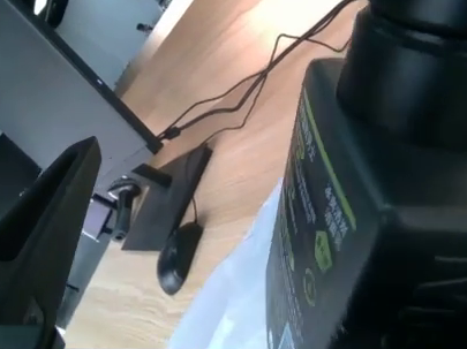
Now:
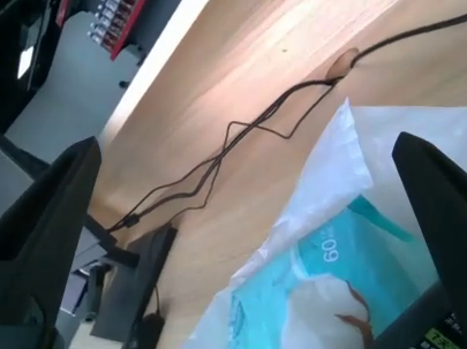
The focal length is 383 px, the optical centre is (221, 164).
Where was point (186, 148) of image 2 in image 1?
[223, 70]
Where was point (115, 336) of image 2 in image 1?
[151, 247]
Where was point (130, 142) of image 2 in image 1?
[167, 62]
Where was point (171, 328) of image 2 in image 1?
[210, 235]
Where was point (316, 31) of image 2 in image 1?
out of view
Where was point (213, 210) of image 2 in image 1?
[255, 126]
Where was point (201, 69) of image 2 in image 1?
out of view
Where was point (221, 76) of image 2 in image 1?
out of view
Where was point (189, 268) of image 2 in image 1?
[229, 181]
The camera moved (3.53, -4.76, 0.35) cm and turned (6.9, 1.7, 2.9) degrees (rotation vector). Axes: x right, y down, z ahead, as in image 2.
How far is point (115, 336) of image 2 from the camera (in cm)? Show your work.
In image 1: (151, 247)
Lens distortion: small
With the camera's turn undone = (151, 247) rotated by (-6.9, -1.7, -2.9) degrees = (142, 301)
Parallax in y = 301 - 336 = -35 px
Pixels from centre = 301 - 164 = 137 px
Depth = (focal length · move down - pixels from centre · move ahead) / parallax = (383 · (-4.76) - 137 · 0.35) / (-35) = (-1823.08 - 47.95) / (-35) = -1871.03 / (-35) = 53.5 cm
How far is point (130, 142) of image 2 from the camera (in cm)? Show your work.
In image 1: (167, 62)
Lens distortion: small
With the camera's turn undone = (167, 62) rotated by (-6.9, -1.7, -2.9) degrees = (153, 113)
Parallax in y = 113 - 142 = -29 px
Pixels from centre = 113 - 164 = -51 px
Depth = (focal length · move down - pixels from centre · move ahead) / parallax = (383 · (-4.76) - (-51) · 0.35) / (-29) = (-1823.08 - (-17.85)) / (-29) = -1805.23 / (-29) = 62.2 cm
